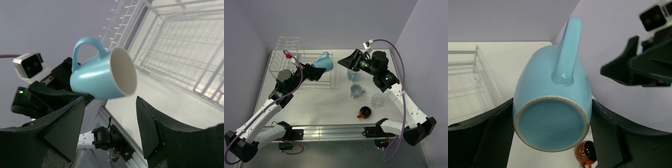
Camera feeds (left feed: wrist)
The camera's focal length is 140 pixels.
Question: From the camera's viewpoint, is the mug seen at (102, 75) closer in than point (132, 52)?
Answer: yes

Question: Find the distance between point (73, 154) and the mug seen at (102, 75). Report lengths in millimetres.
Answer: 110 mm

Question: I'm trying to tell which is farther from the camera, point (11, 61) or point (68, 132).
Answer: point (11, 61)

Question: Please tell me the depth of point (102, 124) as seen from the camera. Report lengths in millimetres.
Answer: 828 mm

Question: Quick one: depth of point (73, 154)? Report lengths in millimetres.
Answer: 111 mm

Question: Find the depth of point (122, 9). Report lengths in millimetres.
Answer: 781 mm

